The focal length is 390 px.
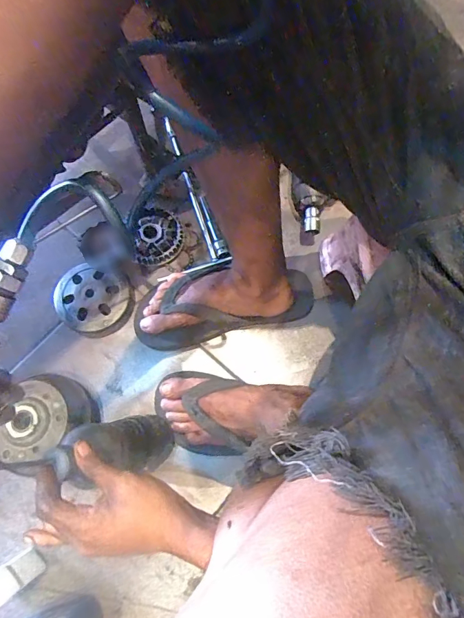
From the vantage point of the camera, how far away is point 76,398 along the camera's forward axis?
0.597 metres

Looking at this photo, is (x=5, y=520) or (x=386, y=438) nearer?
(x=386, y=438)

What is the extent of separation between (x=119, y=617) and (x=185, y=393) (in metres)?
0.304

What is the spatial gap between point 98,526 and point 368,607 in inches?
10.68

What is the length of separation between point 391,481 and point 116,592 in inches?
20.82

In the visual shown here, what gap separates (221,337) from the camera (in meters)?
0.630

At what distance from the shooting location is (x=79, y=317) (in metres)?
0.608

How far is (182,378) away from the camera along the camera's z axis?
0.575 meters

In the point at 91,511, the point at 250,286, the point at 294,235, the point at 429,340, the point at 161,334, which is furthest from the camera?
the point at 294,235

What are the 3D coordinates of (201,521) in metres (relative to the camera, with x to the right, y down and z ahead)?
(-0.026, 0.184, 0.341)

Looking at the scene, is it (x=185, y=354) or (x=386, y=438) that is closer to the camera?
(x=386, y=438)

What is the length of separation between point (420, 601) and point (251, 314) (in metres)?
0.468

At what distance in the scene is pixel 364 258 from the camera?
1.711 feet

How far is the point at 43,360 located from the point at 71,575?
30.2cm

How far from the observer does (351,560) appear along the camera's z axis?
0.431 feet

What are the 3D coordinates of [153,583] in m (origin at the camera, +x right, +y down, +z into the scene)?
(-0.107, 0.373, 0.535)

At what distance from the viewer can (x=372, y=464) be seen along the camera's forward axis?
17.9 cm

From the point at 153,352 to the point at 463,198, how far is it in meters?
0.473

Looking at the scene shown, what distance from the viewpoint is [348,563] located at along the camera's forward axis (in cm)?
13.0

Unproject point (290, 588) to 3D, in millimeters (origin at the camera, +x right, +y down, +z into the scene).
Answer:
(18, 88, 124)

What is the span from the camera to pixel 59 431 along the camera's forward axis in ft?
1.726

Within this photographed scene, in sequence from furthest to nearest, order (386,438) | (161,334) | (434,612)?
(161,334) > (386,438) > (434,612)

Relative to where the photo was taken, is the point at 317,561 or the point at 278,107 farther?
the point at 278,107
